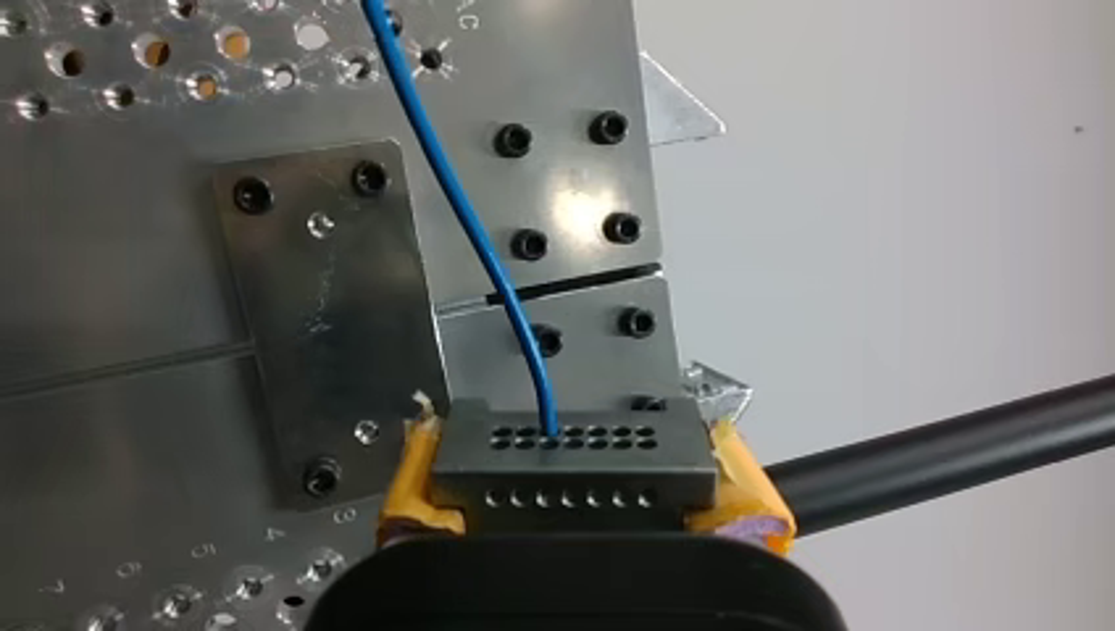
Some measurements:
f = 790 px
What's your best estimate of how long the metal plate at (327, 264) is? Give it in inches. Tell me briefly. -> A ruler laid along the metal plate at (327, 264) would read about 3.8 inches.
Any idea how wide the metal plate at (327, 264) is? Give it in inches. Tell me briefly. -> The span of the metal plate at (327, 264) from edge to edge is 1.9 inches.
